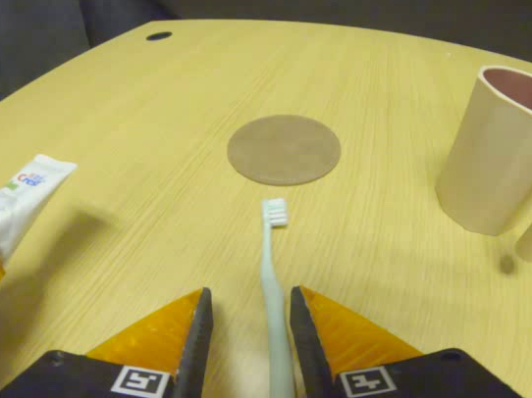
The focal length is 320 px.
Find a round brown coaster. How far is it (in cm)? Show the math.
Pixel: (284, 150)
Edge pixels: (227, 150), (341, 150)
Size in pixels = 341 - 227 = 114 px
Physical size ≈ 9.3 cm
Depth = focal length · physical size / size in pixels = 320 · 9.3 / 114 = 26.1 cm
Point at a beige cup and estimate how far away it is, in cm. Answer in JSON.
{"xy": [507, 151], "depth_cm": 13.1}
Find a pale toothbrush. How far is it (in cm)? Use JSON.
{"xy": [273, 313], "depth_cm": 14.0}
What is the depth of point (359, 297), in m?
0.147
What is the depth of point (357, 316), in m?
0.106
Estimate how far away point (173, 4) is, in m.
0.677
